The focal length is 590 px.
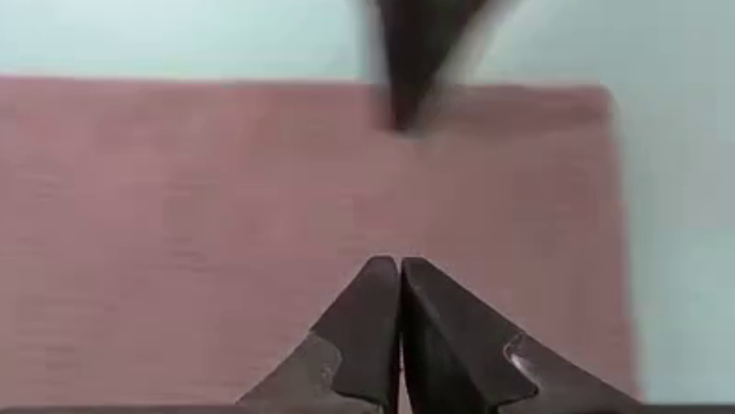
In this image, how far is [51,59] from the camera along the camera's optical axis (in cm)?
34.1

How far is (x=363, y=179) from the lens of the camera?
0.891 ft

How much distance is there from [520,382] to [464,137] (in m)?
0.223

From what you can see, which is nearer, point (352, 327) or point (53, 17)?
point (352, 327)

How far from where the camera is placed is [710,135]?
0.268 m

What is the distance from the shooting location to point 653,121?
0.901 ft

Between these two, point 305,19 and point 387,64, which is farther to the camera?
point 305,19

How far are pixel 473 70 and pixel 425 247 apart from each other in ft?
0.335

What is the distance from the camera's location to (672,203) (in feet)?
0.832

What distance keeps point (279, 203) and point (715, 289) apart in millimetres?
182

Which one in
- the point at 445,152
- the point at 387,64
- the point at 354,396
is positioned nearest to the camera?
the point at 354,396

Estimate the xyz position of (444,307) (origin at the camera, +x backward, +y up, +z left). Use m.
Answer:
(-0.084, -0.014, -0.011)

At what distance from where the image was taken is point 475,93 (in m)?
0.290

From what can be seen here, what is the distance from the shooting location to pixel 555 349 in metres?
0.227

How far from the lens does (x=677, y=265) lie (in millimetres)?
240

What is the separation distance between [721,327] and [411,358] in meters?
0.185

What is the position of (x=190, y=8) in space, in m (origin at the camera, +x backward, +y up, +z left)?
(-0.349, 0.121, 0.108)

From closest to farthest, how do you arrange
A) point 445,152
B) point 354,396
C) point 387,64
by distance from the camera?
point 354,396 → point 387,64 → point 445,152

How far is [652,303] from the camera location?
0.233 m

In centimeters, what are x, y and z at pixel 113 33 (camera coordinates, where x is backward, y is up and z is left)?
(-34.6, 10.5, 15.3)

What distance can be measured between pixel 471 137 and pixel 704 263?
108 mm
